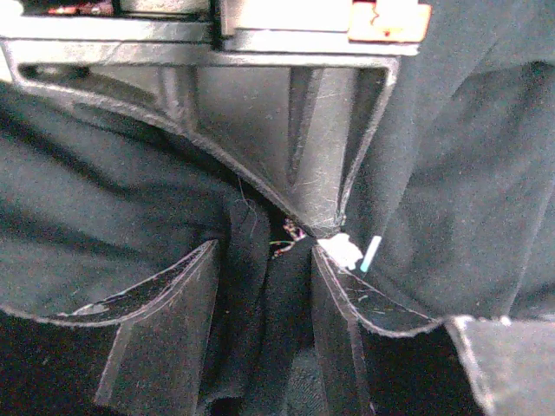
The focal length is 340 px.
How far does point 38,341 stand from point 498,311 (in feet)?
0.585

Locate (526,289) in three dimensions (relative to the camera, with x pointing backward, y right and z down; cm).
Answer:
(-18.4, 13.7, 4.3)

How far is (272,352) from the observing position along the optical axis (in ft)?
0.488

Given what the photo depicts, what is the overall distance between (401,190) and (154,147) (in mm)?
104

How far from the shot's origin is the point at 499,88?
15.8 cm

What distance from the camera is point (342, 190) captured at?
0.134 m

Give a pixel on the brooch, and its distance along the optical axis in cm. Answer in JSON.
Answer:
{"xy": [344, 250], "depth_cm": 15.2}

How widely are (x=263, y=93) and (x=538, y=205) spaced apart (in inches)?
5.42

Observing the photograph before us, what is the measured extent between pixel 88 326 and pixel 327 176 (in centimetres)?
9.7

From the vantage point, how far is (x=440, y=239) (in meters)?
0.162

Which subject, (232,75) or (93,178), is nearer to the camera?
(232,75)

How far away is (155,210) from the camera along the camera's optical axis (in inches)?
5.41

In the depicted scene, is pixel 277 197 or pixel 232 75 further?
pixel 277 197

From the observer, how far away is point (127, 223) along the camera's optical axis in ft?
0.440

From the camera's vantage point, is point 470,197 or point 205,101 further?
point 470,197

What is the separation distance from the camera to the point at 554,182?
153 mm

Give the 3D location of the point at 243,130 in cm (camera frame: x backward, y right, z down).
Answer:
(-11.0, -1.1, -2.6)

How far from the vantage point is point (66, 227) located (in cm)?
12.7
